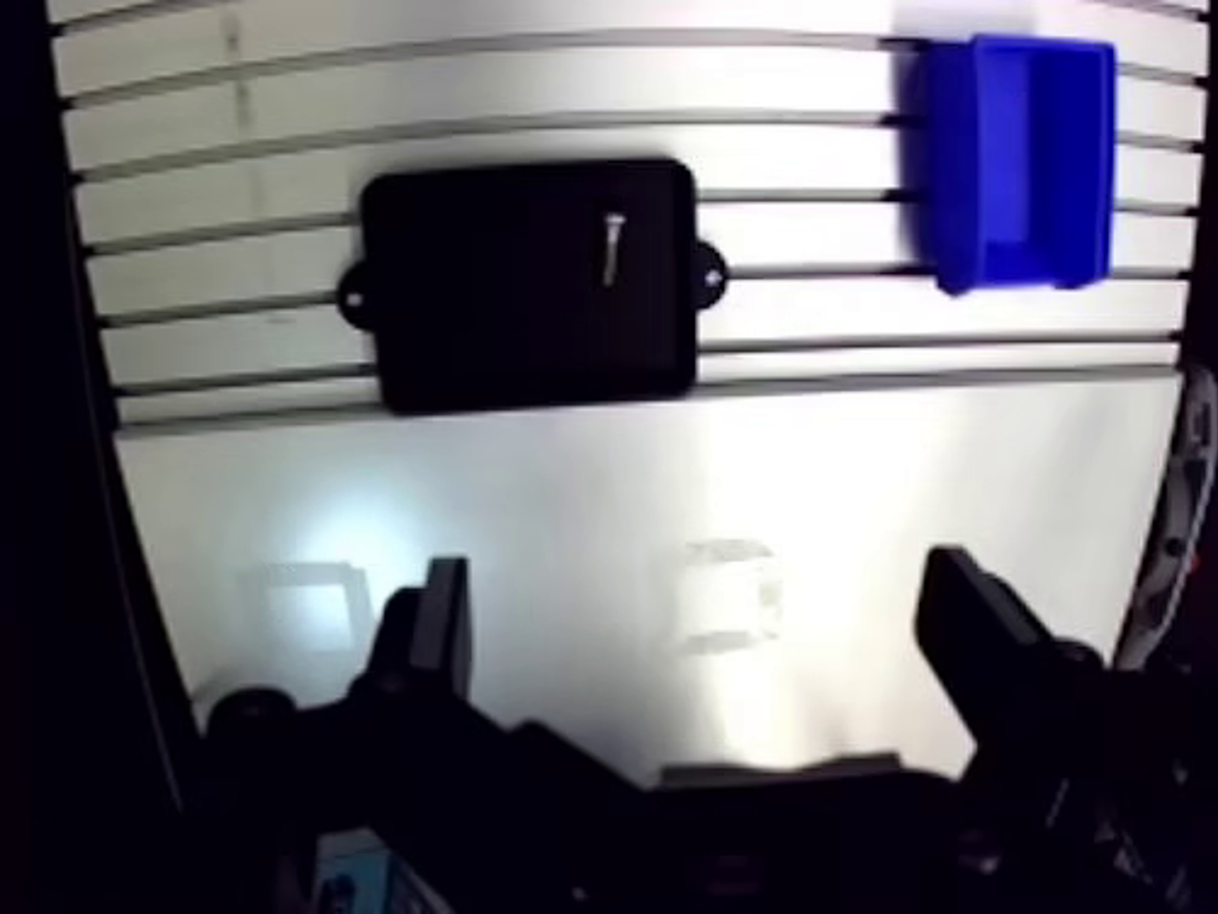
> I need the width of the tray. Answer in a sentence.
The tray is approximately 6.0 inches in width.
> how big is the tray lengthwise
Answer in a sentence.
At full length, the tray measures close to 9.6 inches.
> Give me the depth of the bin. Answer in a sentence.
From the lens, the bin is about 21.2 inches away.
